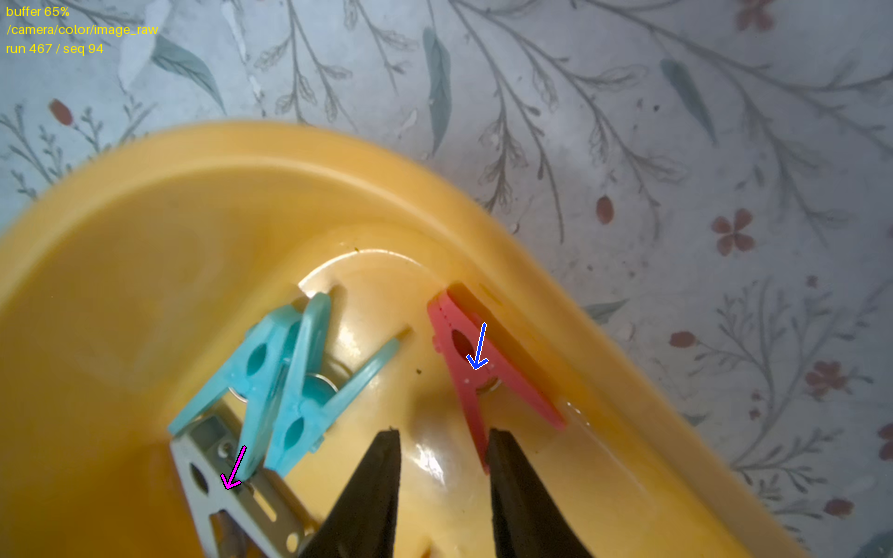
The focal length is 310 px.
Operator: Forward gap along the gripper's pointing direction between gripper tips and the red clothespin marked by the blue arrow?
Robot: about 1.1 cm
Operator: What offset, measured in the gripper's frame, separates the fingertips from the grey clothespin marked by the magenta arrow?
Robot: left: 7.2 cm, down: 1.7 cm and back: 0.0 cm
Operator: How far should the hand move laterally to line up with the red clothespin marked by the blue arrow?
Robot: right: 0.9 cm
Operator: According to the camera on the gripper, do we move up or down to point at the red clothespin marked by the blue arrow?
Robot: up
